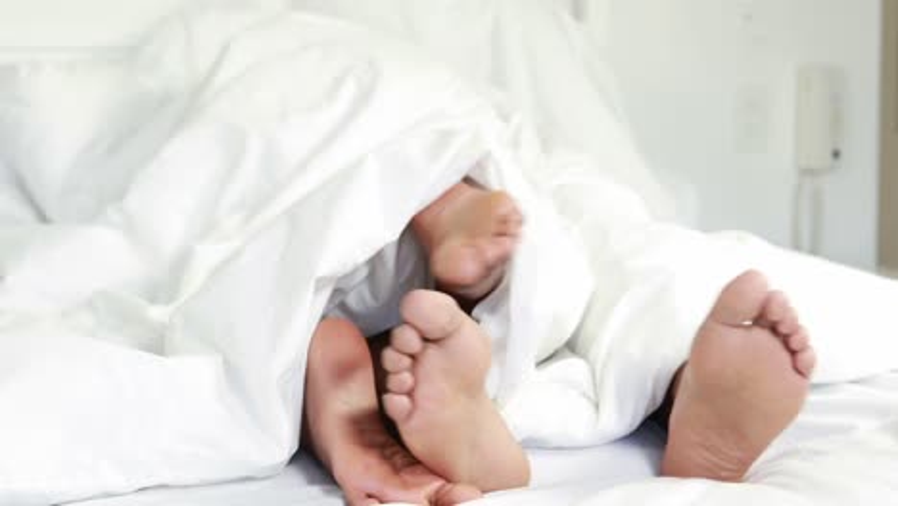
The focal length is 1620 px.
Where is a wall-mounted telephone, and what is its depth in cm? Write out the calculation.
Pixel: (814, 148)
Edge pixels: (806, 252), (820, 66)
Size in the image = √((820 - 806)² + (252 - 66)²) = 187 px
Physical size ≈ 32.0 cm
Depth = focal length × physical size / size in the image = 1620 × 32.0 / 187 = 277.2 cm
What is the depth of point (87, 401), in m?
1.359
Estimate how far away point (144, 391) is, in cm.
138.1
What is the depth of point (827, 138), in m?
2.783
